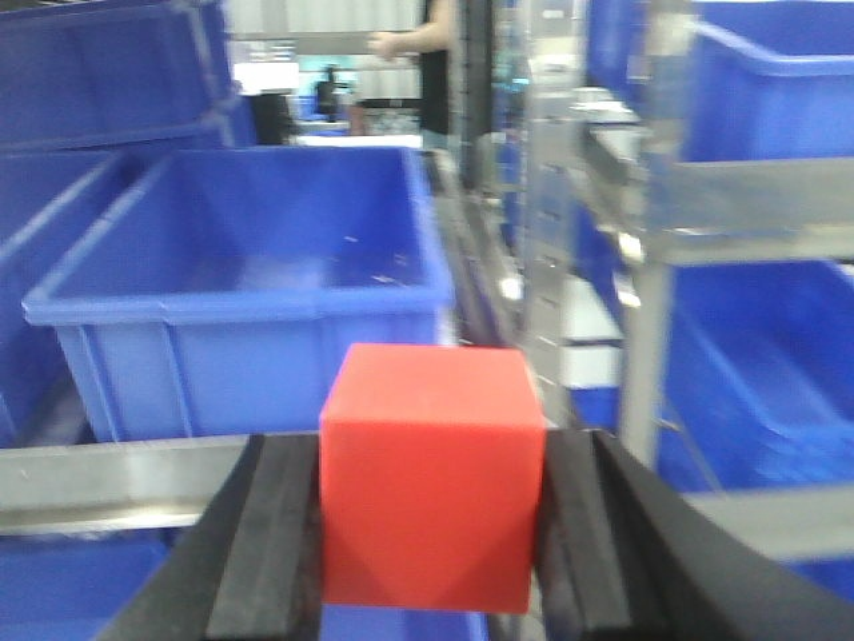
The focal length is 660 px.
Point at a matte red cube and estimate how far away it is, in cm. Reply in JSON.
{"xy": [430, 468], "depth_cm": 9.9}
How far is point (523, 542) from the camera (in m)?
0.10
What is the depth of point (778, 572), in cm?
7.2
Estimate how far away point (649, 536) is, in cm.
8.3
